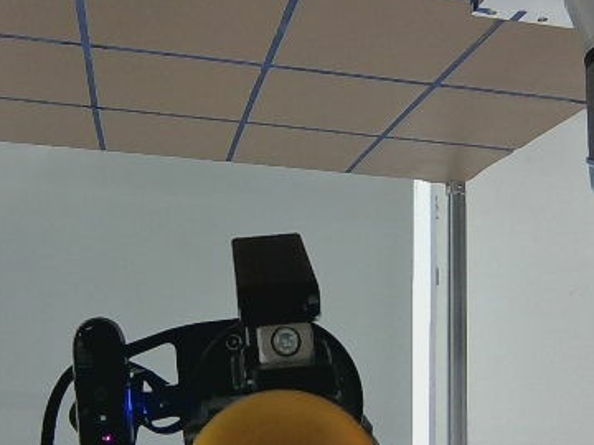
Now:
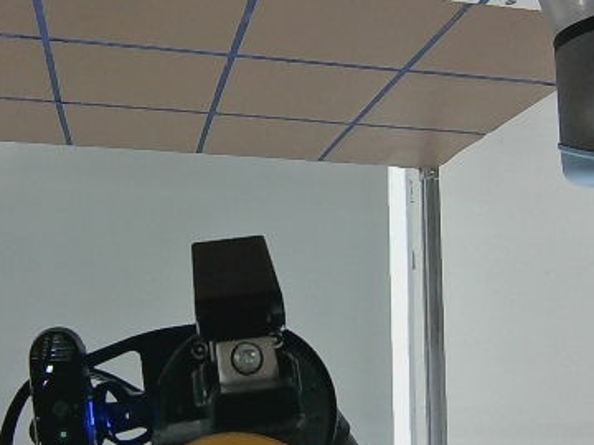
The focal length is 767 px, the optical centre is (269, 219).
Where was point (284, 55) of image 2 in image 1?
[317, 66]
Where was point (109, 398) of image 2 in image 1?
moved
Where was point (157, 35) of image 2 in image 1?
[194, 44]
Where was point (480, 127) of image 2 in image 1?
[509, 143]
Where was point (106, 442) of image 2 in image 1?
[142, 428]
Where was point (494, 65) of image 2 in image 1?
[524, 81]
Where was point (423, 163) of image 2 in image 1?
[450, 178]
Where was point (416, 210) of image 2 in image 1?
[442, 224]
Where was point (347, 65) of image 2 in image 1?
[379, 77]
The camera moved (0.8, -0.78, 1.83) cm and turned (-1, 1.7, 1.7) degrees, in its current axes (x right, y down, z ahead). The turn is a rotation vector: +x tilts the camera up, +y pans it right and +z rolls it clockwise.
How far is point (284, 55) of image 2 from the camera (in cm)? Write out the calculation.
In image 1: (317, 66)
Lens distortion: small
With the camera's turn undone = (317, 66) rotated by (1, -1.7, -1.7) degrees = (290, 51)
Shift in x = 290 - 284 = 6 px, too small to triangulate
Estimated depth ≈ 101.2 cm
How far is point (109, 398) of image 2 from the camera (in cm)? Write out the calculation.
In image 1: it moved, so can't triangulate
Estimated depth ≈ 34.9 cm
